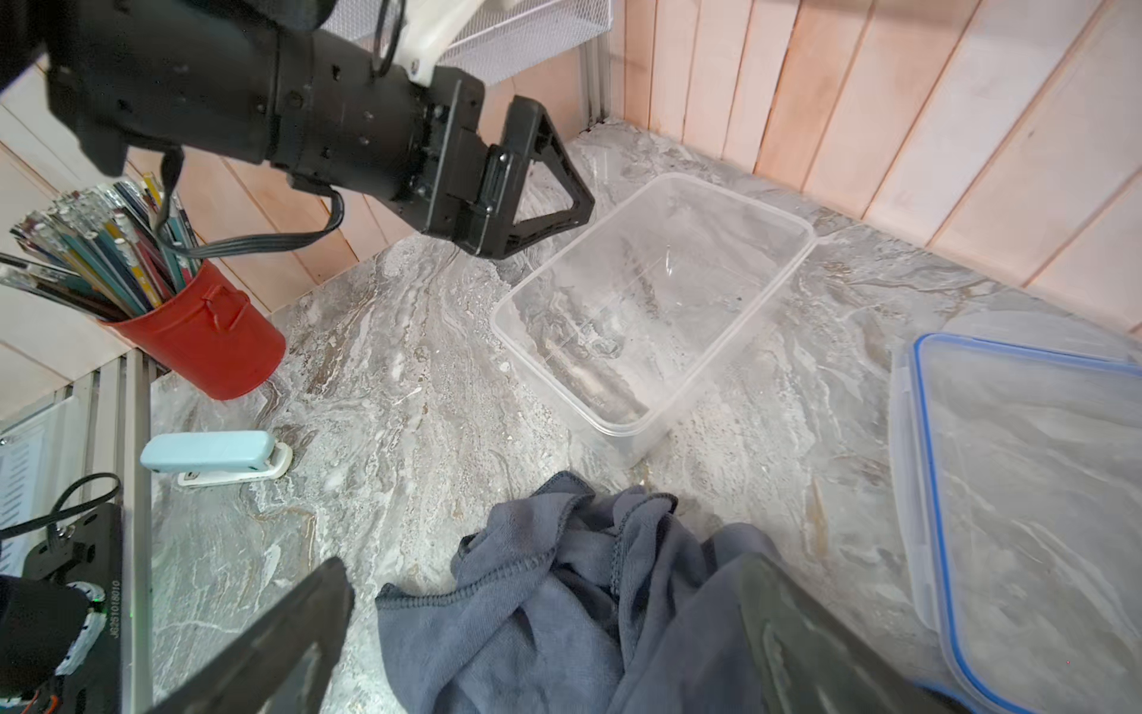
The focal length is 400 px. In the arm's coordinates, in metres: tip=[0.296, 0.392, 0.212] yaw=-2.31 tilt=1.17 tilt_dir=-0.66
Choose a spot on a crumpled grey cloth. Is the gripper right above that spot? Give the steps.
Crumpled grey cloth: at (557, 617)
Where the gripper would land: (596, 651)
Gap right in the picture ≈ -0.021 m
Gap up in the picture ≈ 0.014 m
Picture right, in the arm's axes = (cos(yaw), sin(yaw)) = (cos(-2.31), sin(-2.31)) = (-0.674, -0.739)
Picture up, in the arm's axes = (-sin(yaw), cos(yaw)) = (0.739, -0.674)
Move = gap right × picture right + gap up × picture up = -0.021 × (-0.674, -0.739) + 0.014 × (0.739, -0.674) = (0.025, 0.006) m
Target = tip + move = (0.296, 0.392) + (0.025, 0.006) = (0.321, 0.398) m
Distance to move = √(0.025² + 0.006²) = 0.026 m
Lined up (within 0.02 m)? 0.026 ≥ 0.02, so no
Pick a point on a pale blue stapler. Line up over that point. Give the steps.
Pale blue stapler: at (210, 451)
Where the gripper would land: (596, 651)
Gap right in the picture ≈ -0.312 m
Gap up in the picture ≈ 0.128 m
Picture right, in the arm's axes = (cos(yaw), sin(yaw)) = (cos(-2.31), sin(-2.31)) = (-0.674, -0.739)
Picture up, in the arm's axes = (-sin(yaw), cos(yaw)) = (0.739, -0.674)
Move = gap right × picture right + gap up × picture up = -0.312 × (-0.674, -0.739) + 0.128 × (0.739, -0.674) = (0.305, 0.144) m
Target = tip + move = (0.296, 0.392) + (0.305, 0.144) = (0.601, 0.536) m
Distance to move = √(0.305² + 0.144²) = 0.337 m
Lined up already (within 0.02 m)? 0.337 ≥ 0.02, so no
